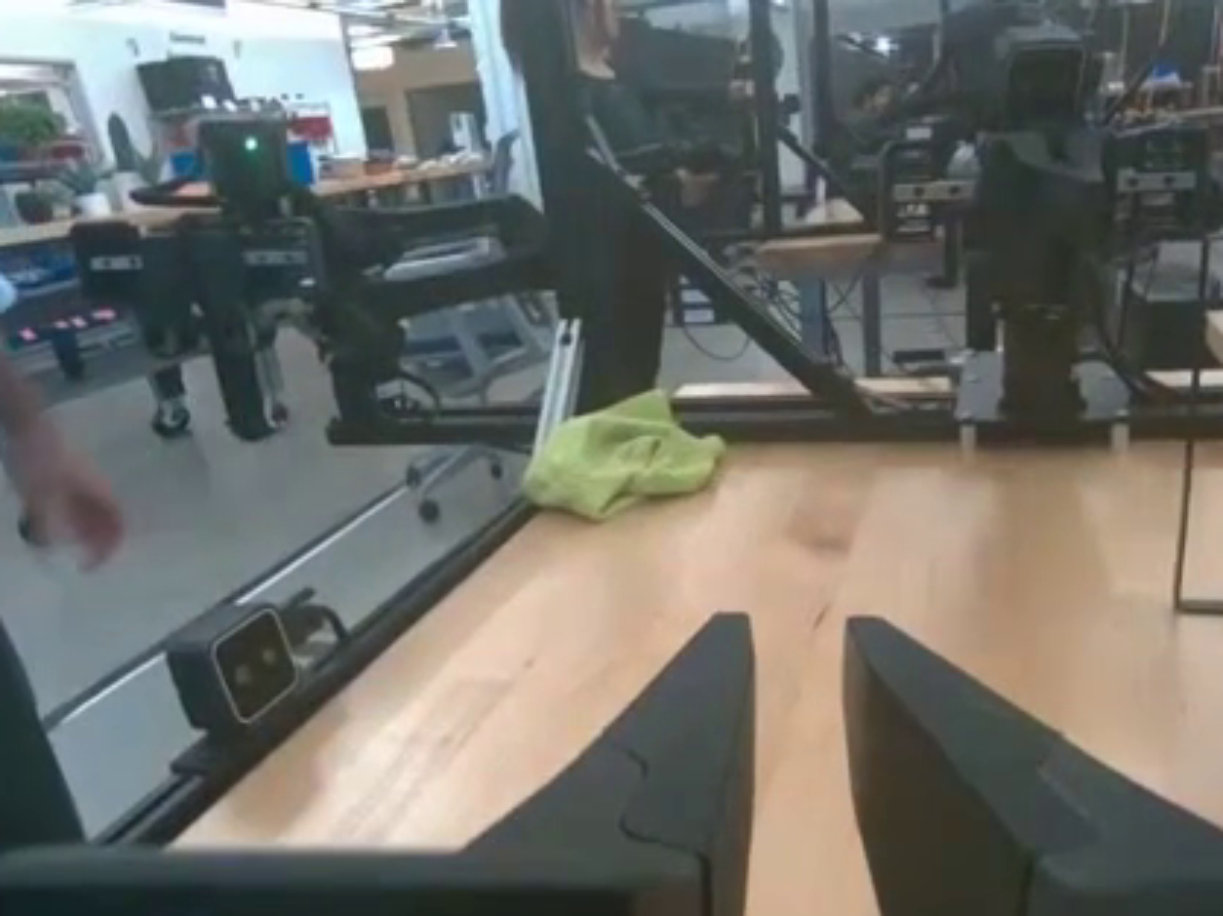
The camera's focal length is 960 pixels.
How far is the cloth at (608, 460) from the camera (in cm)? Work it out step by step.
Physical size ≈ 13.0 cm
Edge pixels: (524, 487), (689, 436)
Size in pixels = √((689 − 524)² + (487 − 436)²) = 173 px
Depth = focal length × physical size / size in pixels = 960 × 13.0 / 173 = 72.1 cm
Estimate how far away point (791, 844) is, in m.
0.350
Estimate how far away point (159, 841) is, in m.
0.392
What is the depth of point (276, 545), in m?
2.953
